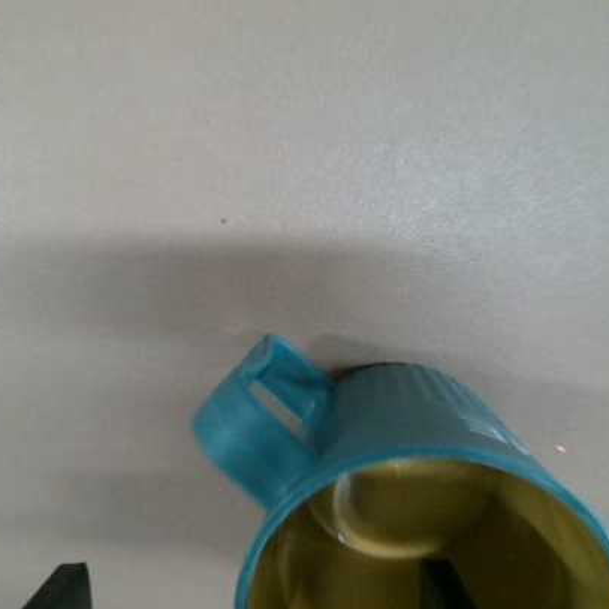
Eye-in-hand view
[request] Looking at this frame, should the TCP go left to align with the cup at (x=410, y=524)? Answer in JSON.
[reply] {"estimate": false}
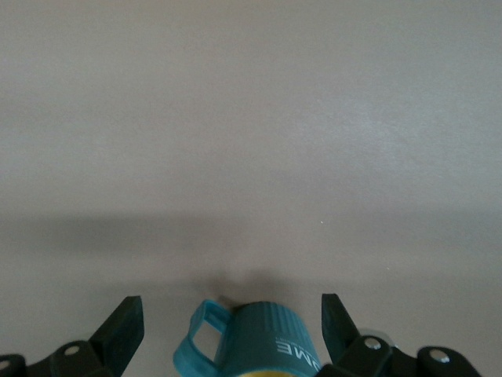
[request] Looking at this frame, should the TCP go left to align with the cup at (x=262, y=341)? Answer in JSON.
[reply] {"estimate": false}
